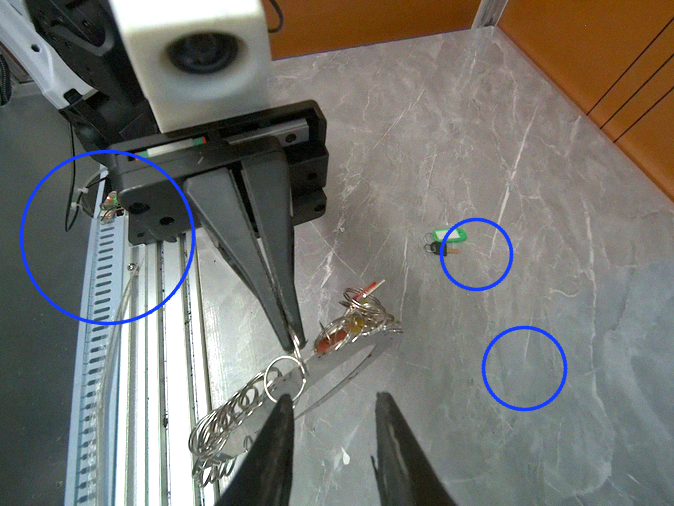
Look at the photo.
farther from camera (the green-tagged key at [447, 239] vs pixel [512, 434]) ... green-tagged key at [447, 239]
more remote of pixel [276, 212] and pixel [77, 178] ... pixel [77, 178]
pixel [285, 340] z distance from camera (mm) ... 120
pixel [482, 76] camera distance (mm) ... 569
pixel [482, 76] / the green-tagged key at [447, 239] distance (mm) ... 388
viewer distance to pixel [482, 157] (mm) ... 473
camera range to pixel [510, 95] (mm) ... 547
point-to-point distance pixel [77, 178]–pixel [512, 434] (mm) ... 650
